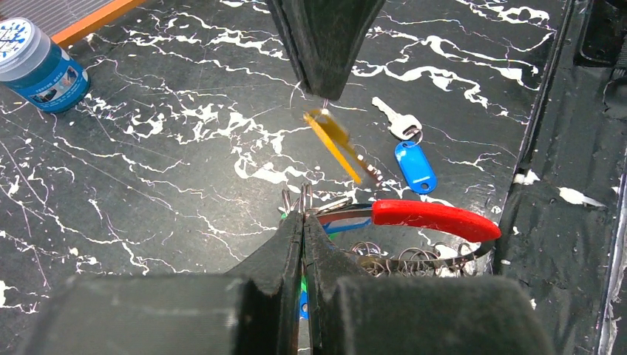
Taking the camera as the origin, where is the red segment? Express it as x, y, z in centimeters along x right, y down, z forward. [3.9, 1.4, 14.2]
